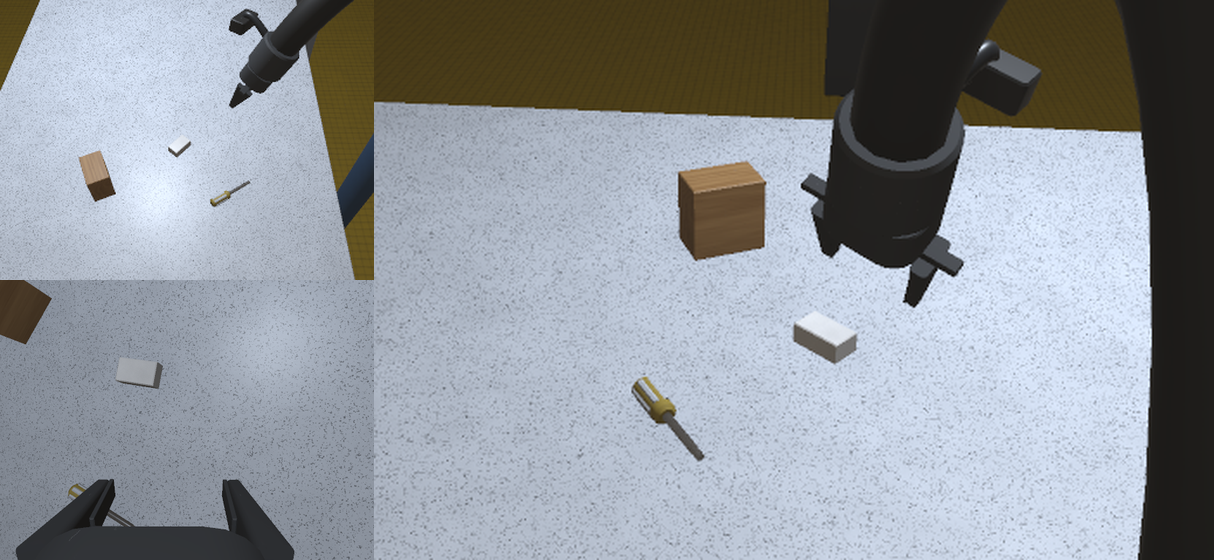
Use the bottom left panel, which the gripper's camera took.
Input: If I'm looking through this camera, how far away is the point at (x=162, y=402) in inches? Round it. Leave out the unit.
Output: 12
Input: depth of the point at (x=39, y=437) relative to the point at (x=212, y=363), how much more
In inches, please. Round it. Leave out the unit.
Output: 2
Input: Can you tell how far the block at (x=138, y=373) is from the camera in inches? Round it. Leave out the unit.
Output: 11
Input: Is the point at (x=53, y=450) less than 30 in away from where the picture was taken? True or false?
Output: true
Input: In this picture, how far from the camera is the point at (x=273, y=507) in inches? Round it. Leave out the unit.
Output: 10
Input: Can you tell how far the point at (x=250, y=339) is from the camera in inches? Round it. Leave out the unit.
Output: 11
